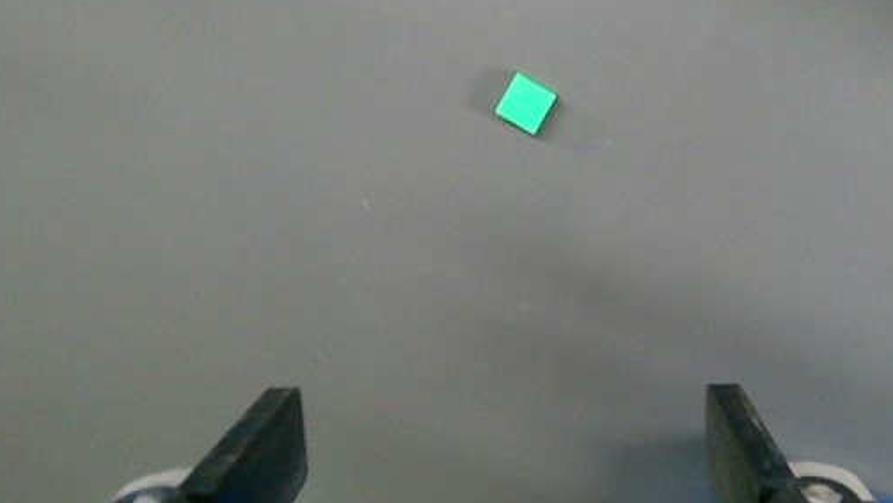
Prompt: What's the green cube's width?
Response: My estimate is 1.4in.

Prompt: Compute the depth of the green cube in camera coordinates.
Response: Estimated at 22.1in.

